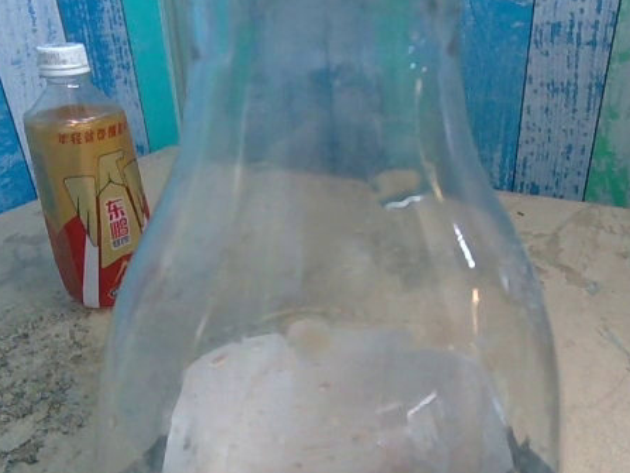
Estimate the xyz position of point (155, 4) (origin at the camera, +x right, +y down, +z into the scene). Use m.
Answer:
(-0.218, -0.316, 0.777)

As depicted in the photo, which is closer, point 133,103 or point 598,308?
point 598,308

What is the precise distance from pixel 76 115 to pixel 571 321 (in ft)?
1.197

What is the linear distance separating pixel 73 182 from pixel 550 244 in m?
0.391

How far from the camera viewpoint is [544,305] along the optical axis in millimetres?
392

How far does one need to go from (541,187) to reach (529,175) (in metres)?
0.020

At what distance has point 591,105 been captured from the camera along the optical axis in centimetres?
58.8

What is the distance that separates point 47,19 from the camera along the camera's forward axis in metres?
0.643

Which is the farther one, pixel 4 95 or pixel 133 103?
pixel 133 103

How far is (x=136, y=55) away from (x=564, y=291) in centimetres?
62.2

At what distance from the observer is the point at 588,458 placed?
0.269 m

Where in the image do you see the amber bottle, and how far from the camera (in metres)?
(90,184), 0.379 metres

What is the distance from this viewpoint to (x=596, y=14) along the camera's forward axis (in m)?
0.554

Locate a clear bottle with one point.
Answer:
[330, 283]

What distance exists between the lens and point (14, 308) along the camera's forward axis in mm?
425

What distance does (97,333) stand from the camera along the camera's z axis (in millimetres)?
390

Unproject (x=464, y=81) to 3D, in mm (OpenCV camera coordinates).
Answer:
(174, -180, 646)

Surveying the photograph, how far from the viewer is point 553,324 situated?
1.239 feet

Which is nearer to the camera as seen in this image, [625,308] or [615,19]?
[625,308]
